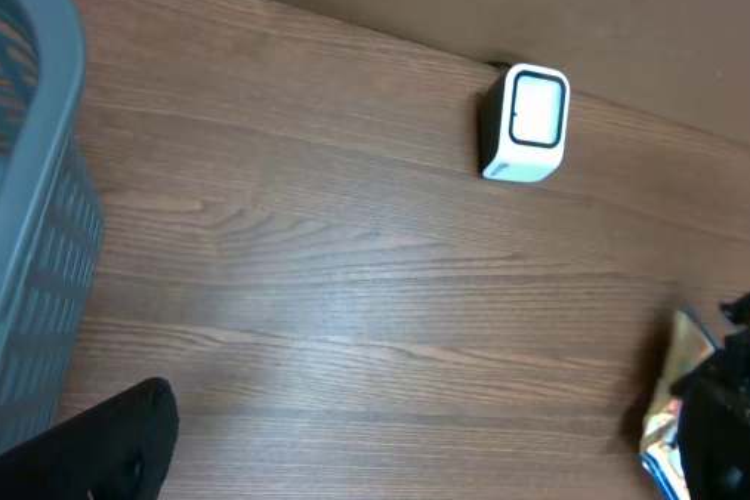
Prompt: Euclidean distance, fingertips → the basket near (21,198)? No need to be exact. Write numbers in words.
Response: twenty centimetres

